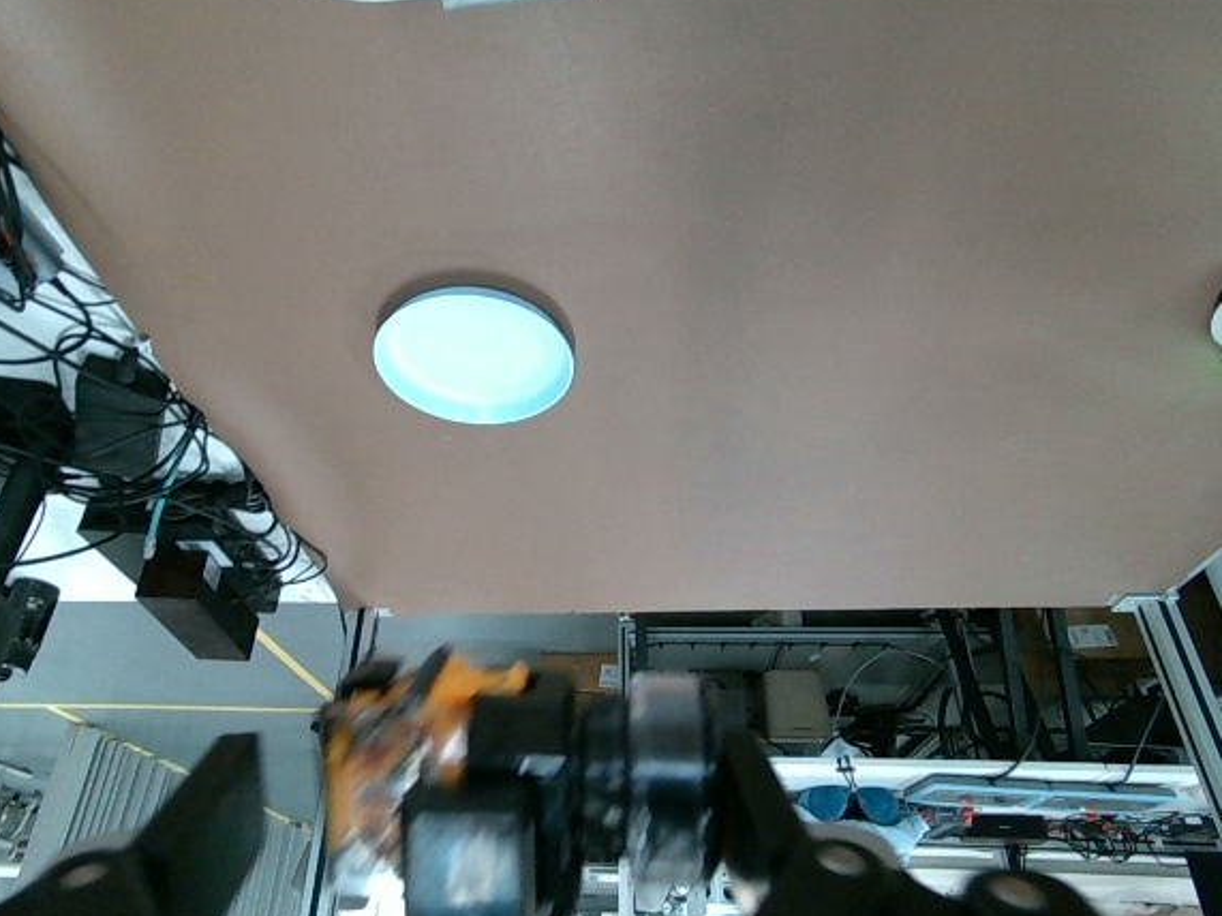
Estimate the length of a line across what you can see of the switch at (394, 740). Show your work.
True size ~ 4.2 cm
Opposite edges: (326, 827), (461, 655)
Apparent size = sqrt((461 - 326)**2 + (827 - 655)**2) = 219 px
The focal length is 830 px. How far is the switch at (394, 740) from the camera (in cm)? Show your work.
Depth = focal length * true size / apparent size = 830 * 4.2 / 219 = 15.9 cm
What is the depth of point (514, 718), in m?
0.15
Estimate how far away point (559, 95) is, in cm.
55.9
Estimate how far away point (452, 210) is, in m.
0.65
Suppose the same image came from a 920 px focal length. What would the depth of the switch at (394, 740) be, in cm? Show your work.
Depth = focal length * true size / apparent size = 920 * 4.2 / 219 = 17.6 cm
